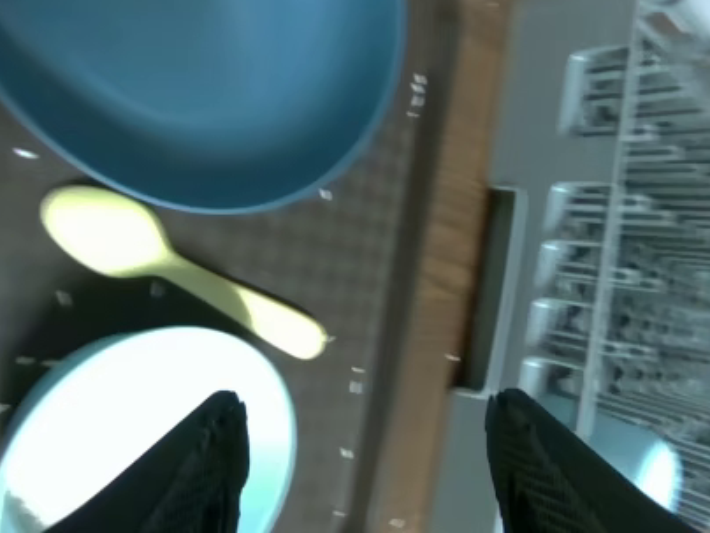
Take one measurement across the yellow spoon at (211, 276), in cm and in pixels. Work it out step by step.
True size ~ 14.9 cm
Edges: (41, 204), (313, 320)
Size in pixels = sqrt((313 - 41)**2 + (320 - 204)**2) = 296 px
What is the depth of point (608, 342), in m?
0.550
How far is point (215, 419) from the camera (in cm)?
8.0
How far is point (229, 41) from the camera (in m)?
0.283
